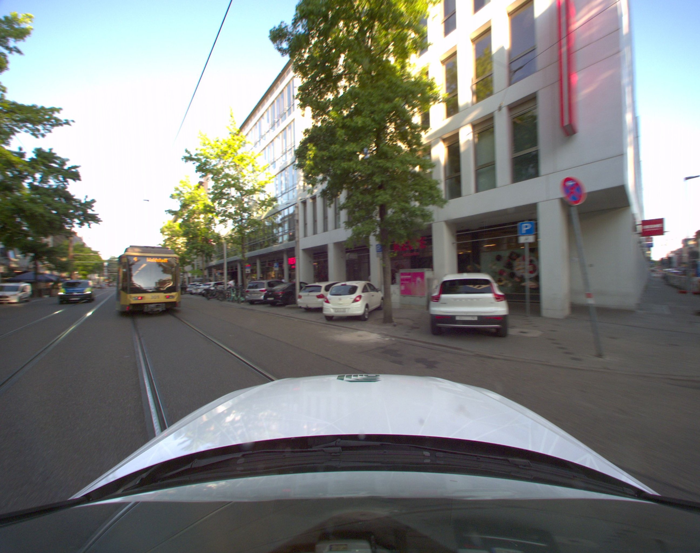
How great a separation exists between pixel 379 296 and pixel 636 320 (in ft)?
27.3

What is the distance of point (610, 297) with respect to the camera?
9.99 metres

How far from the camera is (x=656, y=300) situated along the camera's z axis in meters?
13.4

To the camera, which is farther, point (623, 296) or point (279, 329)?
point (623, 296)

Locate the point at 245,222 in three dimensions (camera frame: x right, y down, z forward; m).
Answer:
(-8.73, -4.08, 20.83)

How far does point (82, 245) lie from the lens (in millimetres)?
58196

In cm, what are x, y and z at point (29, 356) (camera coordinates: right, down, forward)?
(-702, 175, 565)

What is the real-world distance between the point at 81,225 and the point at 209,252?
1102 centimetres

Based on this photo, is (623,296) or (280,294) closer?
(623,296)

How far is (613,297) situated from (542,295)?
3.86m

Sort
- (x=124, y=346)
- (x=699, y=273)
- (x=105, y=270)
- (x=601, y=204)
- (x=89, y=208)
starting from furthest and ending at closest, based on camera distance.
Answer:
(x=105, y=270) → (x=89, y=208) → (x=699, y=273) → (x=601, y=204) → (x=124, y=346)

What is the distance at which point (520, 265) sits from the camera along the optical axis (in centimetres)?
1236

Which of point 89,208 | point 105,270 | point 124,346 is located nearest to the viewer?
point 124,346

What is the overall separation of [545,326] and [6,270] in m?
48.5

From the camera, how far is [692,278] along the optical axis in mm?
18389

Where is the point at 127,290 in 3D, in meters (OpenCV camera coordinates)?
(-9.88, 0.67, 11.38)

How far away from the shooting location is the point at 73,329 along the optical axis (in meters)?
9.10

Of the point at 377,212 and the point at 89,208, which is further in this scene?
the point at 89,208

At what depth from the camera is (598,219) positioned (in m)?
10.2

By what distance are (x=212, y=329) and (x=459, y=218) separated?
33.1 feet

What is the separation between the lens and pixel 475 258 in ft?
46.1

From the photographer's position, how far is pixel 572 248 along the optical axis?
10806 millimetres

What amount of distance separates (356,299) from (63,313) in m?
16.7
